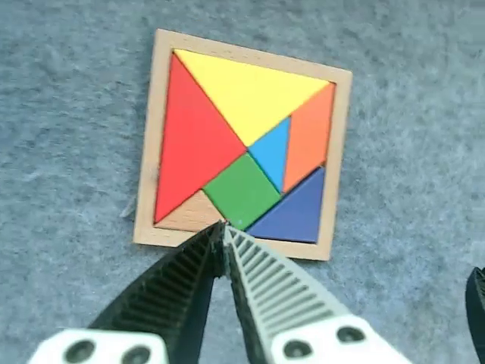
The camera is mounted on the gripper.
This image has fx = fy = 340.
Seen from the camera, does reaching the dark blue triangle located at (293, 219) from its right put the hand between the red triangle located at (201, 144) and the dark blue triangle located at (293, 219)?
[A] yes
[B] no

[B]

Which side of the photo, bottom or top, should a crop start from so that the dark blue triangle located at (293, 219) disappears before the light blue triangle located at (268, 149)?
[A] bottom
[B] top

[A]

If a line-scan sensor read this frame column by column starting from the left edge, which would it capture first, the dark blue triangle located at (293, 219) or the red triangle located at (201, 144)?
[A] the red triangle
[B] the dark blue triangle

[A]

